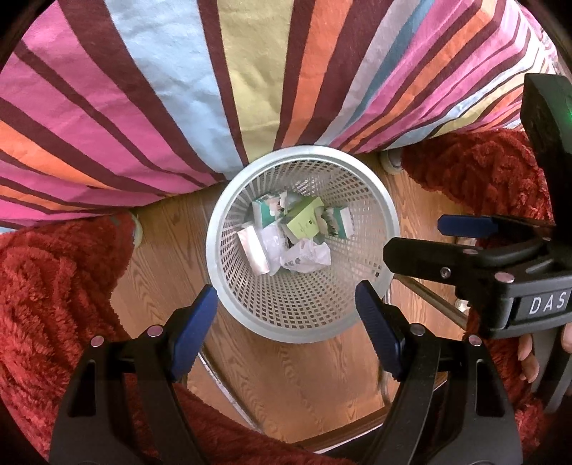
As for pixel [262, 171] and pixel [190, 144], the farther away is pixel [262, 171].
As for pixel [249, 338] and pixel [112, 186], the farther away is pixel [249, 338].
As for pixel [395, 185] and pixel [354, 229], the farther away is pixel [395, 185].
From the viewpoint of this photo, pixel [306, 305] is 335mm away.
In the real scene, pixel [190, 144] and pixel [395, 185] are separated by 524mm, point to point.
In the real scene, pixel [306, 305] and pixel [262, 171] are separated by 214mm, point to point.
